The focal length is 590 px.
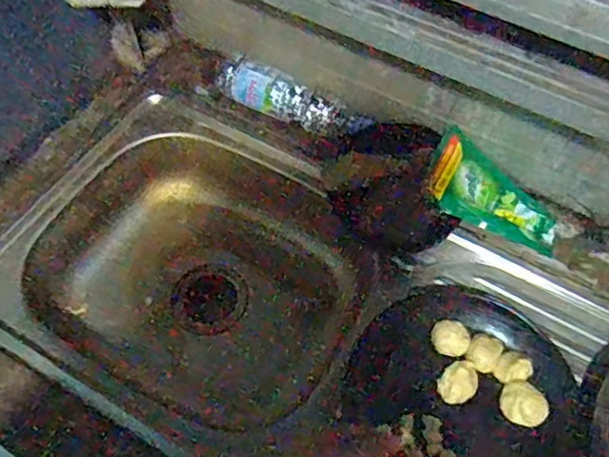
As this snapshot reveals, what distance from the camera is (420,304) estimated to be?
720 millimetres

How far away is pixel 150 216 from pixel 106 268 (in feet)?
0.325

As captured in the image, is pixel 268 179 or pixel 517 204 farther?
pixel 268 179

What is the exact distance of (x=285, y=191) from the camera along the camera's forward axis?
0.837 m

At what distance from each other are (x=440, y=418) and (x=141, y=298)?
1.451ft

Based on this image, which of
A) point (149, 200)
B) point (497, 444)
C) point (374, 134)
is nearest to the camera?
point (497, 444)

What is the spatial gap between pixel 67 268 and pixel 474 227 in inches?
21.89

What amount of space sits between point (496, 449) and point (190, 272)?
17.73 inches

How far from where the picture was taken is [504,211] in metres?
0.754

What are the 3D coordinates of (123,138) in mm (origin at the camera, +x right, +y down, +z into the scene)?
(-266, -132, 868)

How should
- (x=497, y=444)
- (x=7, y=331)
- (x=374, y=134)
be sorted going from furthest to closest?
(x=374, y=134) → (x=7, y=331) → (x=497, y=444)

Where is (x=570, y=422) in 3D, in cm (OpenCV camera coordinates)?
(28.0, 20.5, 62.9)

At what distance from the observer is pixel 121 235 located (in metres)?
0.869

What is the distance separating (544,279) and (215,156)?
1.619 ft

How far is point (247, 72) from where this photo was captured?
84.2 cm

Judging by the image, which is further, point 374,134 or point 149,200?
point 149,200

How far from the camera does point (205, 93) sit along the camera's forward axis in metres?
0.884

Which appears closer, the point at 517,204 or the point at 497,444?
the point at 497,444

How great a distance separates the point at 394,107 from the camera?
0.782m

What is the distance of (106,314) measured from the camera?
2.766ft

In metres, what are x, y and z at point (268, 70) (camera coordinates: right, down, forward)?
(-0.051, -0.225, 0.834)

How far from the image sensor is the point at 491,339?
0.676 metres

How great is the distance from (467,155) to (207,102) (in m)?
0.391
